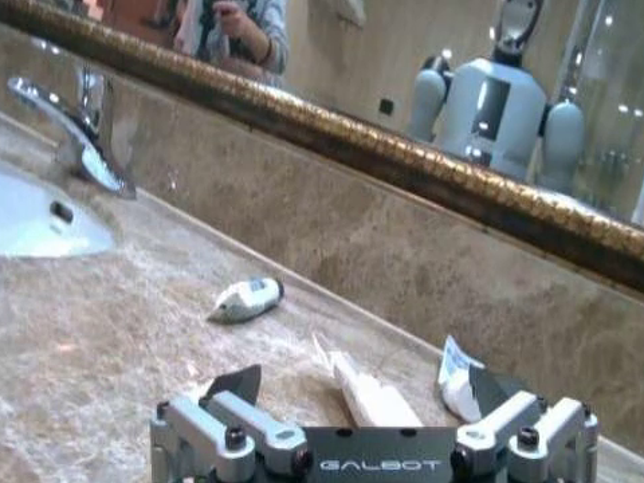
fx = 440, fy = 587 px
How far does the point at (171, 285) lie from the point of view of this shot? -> 42.4 cm
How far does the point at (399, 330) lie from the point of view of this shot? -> 55.8 cm
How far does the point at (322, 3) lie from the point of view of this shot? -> 276.7 cm
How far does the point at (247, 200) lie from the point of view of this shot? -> 64.8 cm
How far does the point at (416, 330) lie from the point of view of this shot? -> 55.1 cm
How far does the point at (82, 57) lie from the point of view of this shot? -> 78.3 cm
